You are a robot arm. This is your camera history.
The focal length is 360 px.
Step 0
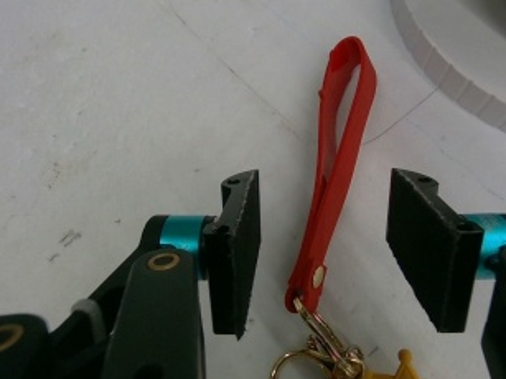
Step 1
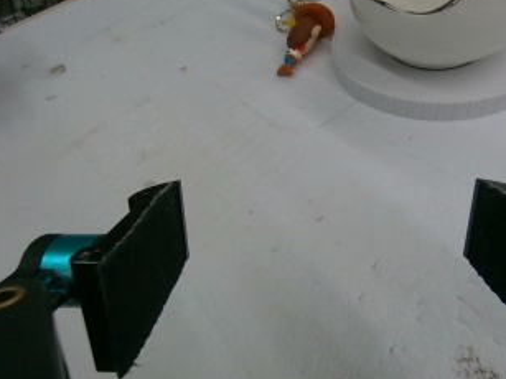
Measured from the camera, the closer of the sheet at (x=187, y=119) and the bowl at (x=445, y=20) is the bowl.
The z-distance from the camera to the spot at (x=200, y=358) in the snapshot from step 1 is 0.18m.
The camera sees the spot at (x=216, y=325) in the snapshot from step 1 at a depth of 0.19m.
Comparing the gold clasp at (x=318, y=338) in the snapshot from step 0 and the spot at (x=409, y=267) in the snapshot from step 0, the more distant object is the gold clasp at (x=318, y=338) in the snapshot from step 0.
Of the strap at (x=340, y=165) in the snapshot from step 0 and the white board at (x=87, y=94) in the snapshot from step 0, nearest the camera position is the strap.
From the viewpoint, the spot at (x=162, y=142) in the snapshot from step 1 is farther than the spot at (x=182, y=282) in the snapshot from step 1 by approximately 0.08m.
